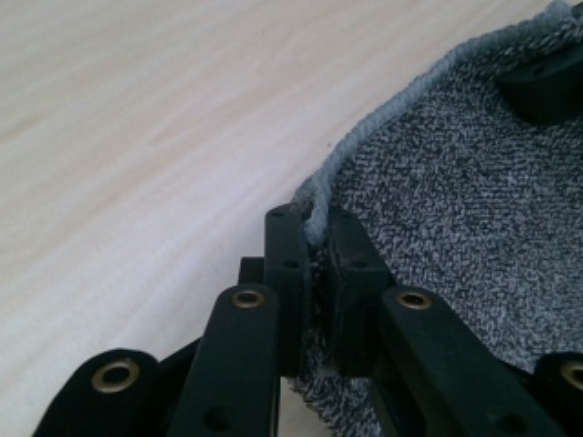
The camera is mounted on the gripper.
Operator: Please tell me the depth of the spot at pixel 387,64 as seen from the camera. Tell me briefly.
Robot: 9.0 inches from the camera.
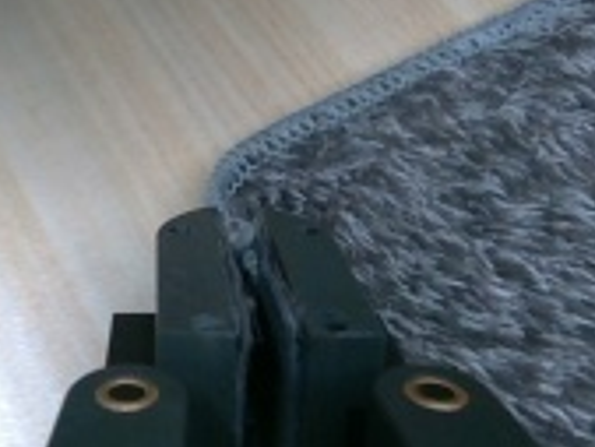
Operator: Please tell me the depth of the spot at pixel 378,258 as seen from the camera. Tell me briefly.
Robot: 3.9 inches from the camera.
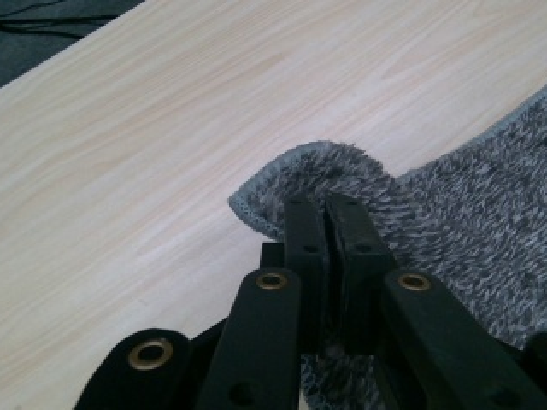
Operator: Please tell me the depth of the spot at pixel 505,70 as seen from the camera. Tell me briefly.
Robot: 8.2 inches from the camera.
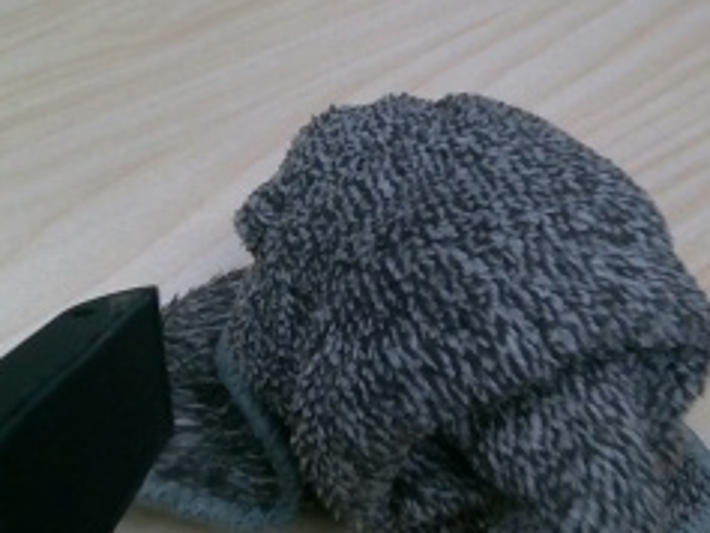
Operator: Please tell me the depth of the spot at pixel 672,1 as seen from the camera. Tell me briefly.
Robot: 8.4 inches from the camera.
